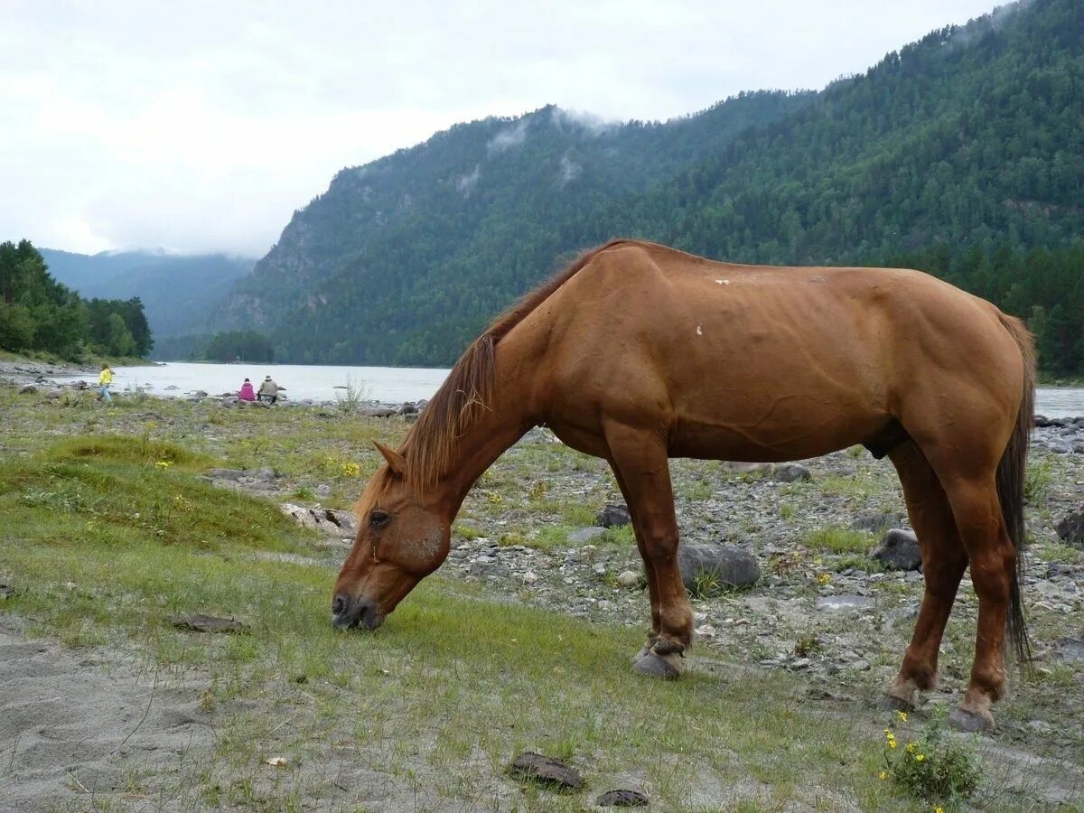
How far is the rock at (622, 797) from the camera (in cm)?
376.0
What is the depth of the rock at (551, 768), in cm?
393.0
